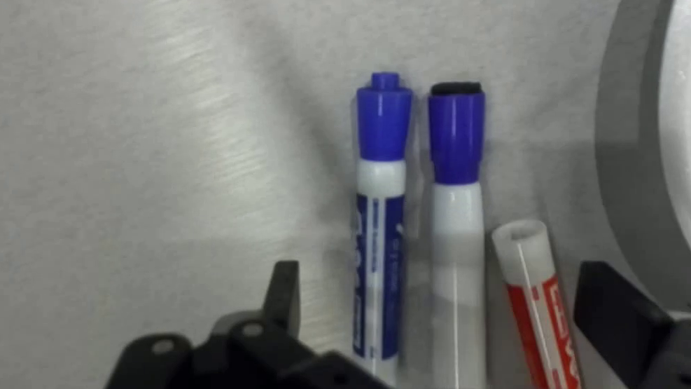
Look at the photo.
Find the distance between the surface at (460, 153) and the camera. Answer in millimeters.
~170 millimeters.
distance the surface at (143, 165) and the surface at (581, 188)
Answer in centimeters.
~16.1 centimeters.
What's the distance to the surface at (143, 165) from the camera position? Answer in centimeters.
~19.2 centimeters.
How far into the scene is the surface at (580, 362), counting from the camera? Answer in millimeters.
~208 millimeters.
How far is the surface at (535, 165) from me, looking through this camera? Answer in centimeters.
~18.5 centimeters.
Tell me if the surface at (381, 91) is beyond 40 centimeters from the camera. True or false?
False.
